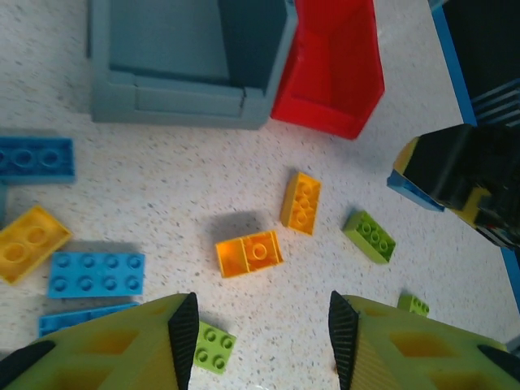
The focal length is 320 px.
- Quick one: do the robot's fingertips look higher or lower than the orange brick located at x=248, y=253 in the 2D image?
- Lower
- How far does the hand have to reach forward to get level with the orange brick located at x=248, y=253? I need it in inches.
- 6.1 inches
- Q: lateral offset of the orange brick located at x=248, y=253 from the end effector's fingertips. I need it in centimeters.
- Left: 1.4 centimeters
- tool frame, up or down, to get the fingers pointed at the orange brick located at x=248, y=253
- Down
